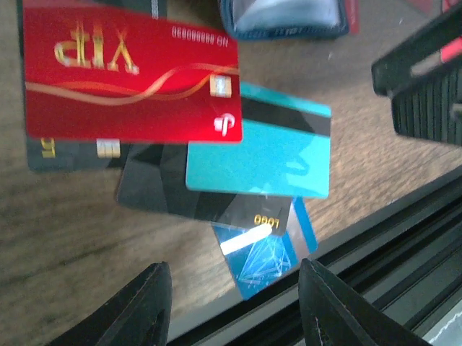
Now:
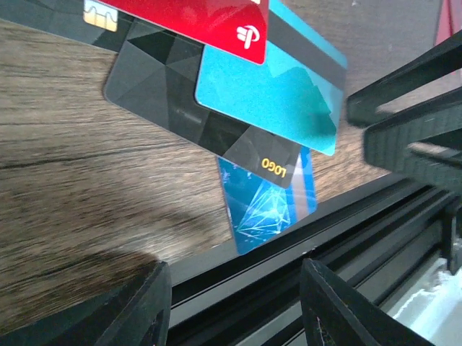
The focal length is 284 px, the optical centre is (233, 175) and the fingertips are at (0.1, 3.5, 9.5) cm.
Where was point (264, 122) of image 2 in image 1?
[251, 186]
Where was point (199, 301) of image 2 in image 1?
[213, 342]
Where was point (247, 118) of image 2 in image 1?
[234, 187]
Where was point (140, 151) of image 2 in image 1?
[149, 234]
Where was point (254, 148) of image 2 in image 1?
[245, 210]
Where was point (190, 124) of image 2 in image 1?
[185, 204]
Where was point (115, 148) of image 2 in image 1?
[130, 235]
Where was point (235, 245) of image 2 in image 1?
[239, 291]
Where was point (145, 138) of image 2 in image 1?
[151, 223]
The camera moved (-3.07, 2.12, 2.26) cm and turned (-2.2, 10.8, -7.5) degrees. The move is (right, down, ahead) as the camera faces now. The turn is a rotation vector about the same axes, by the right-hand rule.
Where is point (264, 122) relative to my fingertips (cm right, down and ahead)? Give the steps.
Match in image 1: (251, 186)
Lens distortion: small
Corrected for the turn = (251, 186) rotated by (2.2, -10.8, 7.5) degrees = (197, 174)
Disparity in x = 197 − 264 = -67 px
Pixels from centre = 197 − 233 = -36 px
Depth = (focal length × move right − pixels from centre × move ahead) ÷ disparity = (284 × (-3.07) − (-36) × 2.26) ÷ (-67) = (-871.88 − (-81.36)) ÷ (-67) = -790.52 ÷ (-67) = 11.8 cm
Right of the camera = (x − centre x) × depth ÷ focal length = (264 − 233) × 11.8 ÷ 284 = 1.3 cm
Down from the camera = (y − centre y) × depth ÷ focal length = (122 − 175) × 11.8 ÷ 284 = -2.2 cm
From the fingertips = (right, down, depth) − fingertips = (1.3, -2.2, 11.8) − (0.1, 3.5, 9.5) = (1.2, -5.7, 2.3) cm
Would the fingertips close on that exact spot? no
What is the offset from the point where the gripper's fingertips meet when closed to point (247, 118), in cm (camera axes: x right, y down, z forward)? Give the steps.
Match in image 1: (234, 187)
Lens distortion: small
Corrected for the turn = (234, 187) rotated by (2.2, -10.8, 7.5) degrees = (179, 173)
Disparity in x = 179 − 247 = -68 px
Pixels from centre = 179 − 233 = -54 px
Depth = (focal length × move right − pixels from centre × move ahead) ÷ disparity = (284 × (-3.07) − (-54) × 2.26) ÷ (-68) = (-871.88 − (-122.04)) ÷ (-68) = -749.84 ÷ (-68) = 11.0 cm
Right of the camera = (x − centre x) × depth ÷ focal length = (247 − 233) × 11.0 ÷ 284 = 0.5 cm
Down from the camera = (y − centre y) × depth ÷ focal length = (118 − 175) × 11.0 ÷ 284 = -2.2 cm
From the fingertips = (right, down, depth) − fingertips = (0.5, -2.2, 11.0) − (0.1, 3.5, 9.5) = (0.4, -5.7, 1.5) cm
Would the fingertips close on that exact spot? no
